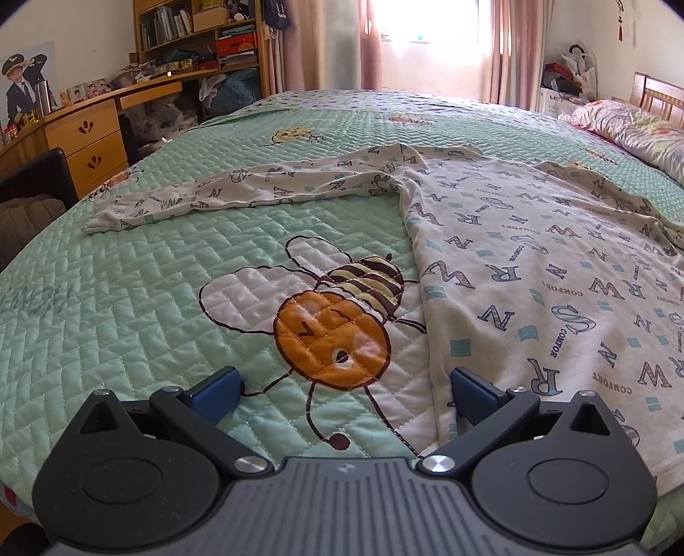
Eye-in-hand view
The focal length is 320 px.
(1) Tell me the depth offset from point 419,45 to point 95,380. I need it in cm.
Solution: -167.5
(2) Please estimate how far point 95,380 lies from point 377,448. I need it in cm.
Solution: 15.1
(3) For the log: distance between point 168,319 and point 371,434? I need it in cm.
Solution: 13.6
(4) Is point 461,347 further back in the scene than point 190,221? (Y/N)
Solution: N
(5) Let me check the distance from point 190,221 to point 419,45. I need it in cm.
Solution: 246.8
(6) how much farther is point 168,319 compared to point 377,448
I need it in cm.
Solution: 5.7
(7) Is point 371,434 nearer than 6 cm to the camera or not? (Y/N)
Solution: N
